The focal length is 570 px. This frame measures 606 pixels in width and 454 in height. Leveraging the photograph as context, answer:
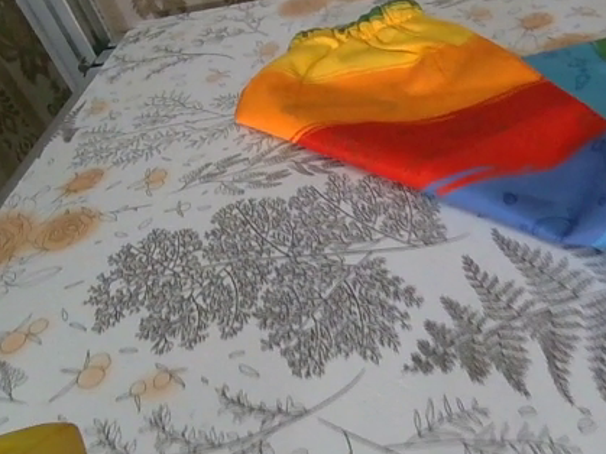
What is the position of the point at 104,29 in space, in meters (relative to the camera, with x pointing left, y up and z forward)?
(0.174, 0.174, 0.519)

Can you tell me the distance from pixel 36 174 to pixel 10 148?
0.130m

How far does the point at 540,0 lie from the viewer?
0.345 m

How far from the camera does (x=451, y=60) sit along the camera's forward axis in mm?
298

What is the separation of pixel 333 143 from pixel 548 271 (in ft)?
0.394

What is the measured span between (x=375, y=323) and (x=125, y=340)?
0.100 m

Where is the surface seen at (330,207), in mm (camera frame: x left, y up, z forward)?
(-13, 9, 254)

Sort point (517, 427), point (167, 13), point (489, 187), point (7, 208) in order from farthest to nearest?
point (167, 13) > point (7, 208) > point (489, 187) > point (517, 427)

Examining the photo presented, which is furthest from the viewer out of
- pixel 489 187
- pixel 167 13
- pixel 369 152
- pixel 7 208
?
pixel 167 13

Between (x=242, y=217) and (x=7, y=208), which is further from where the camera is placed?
(x=7, y=208)

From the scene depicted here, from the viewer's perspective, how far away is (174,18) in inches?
18.39

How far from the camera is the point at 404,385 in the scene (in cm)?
18.2

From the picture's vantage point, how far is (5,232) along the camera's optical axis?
0.306 meters

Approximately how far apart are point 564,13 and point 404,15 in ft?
0.317

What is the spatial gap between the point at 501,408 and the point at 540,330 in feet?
0.105

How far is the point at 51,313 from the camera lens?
25.1 cm

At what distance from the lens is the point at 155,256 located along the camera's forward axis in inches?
10.26

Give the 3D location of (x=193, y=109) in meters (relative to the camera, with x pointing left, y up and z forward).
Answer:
(0.066, 0.071, 0.352)

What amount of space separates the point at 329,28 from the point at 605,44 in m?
0.161

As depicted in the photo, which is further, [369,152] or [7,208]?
[7,208]

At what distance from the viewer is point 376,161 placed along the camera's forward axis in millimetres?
257

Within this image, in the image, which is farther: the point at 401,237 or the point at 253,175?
the point at 253,175

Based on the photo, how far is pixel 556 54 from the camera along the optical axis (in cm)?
29.3
